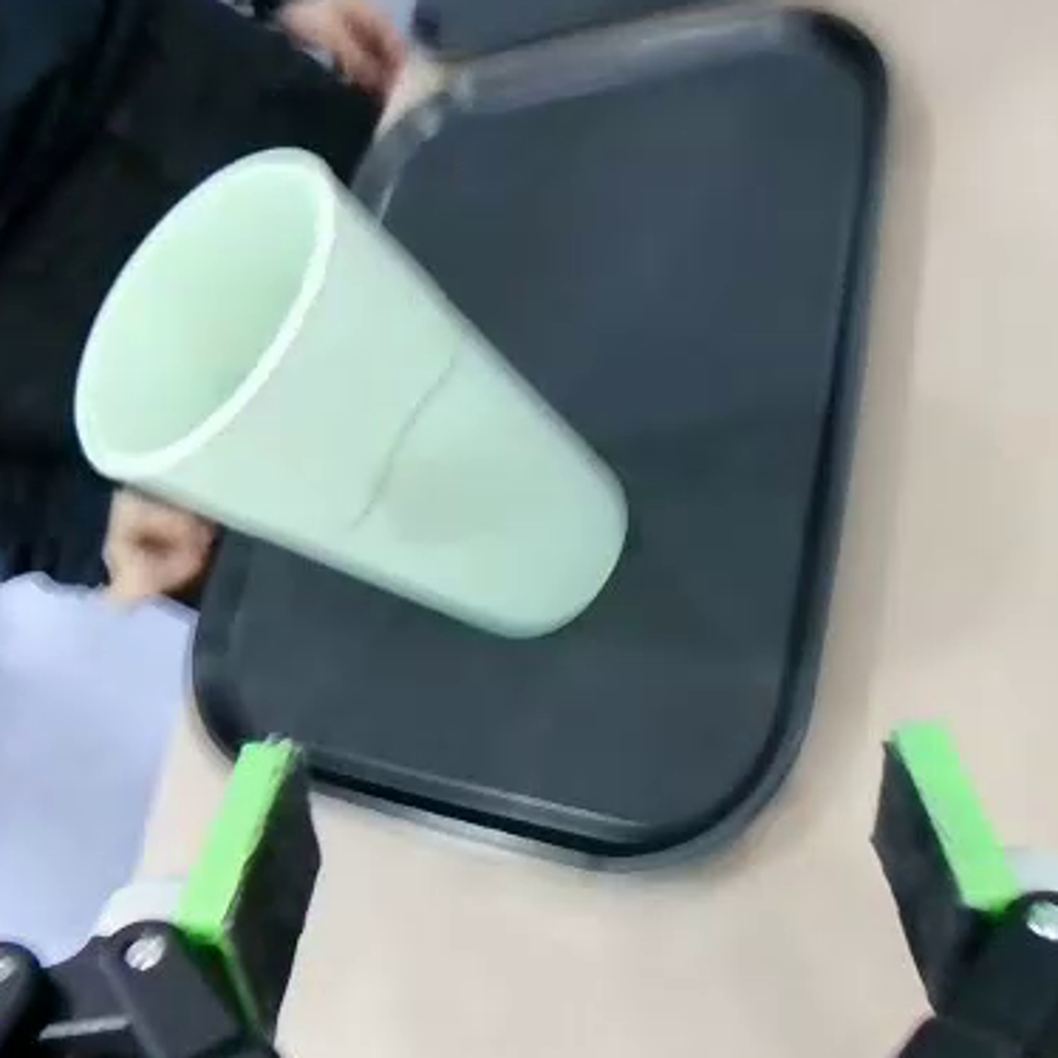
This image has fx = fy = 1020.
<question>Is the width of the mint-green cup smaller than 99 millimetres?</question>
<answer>yep</answer>
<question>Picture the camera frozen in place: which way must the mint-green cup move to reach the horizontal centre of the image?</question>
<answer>right</answer>
